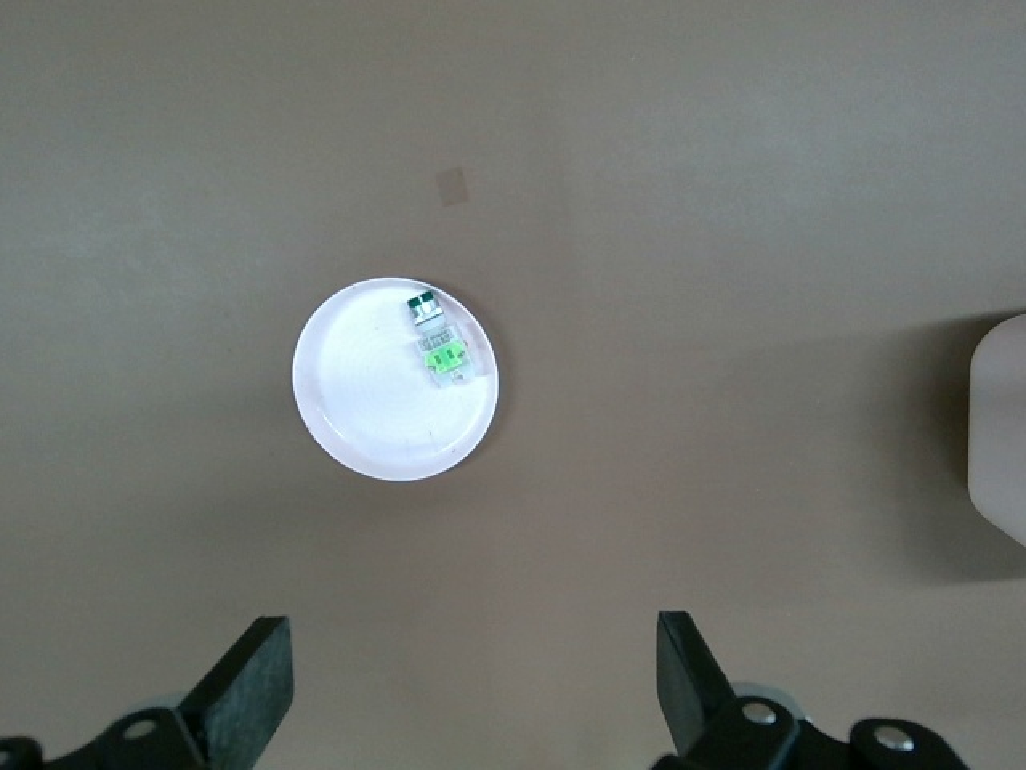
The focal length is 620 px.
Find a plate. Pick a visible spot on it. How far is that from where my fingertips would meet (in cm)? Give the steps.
Where the fingertips would meet: pixel (479, 627), depth ≈ 16.4 cm
Plate: pixel (372, 405), depth ≈ 57.6 cm
Ahead = object depth - fingertip depth = 57.6 - 16.4 = 41.2 cm
Right of the fingertips ≈ -12.4 cm
Down from the fingertips ≈ -5.0 cm
Distance = sqrt(ahead^2 + right^2 + down^2) = sqrt(41.2^2 + (-12.4)^2 + (-5.0)^2) = 43.3 cm
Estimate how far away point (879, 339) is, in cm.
54.8
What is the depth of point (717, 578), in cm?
59.8
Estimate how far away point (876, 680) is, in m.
0.61
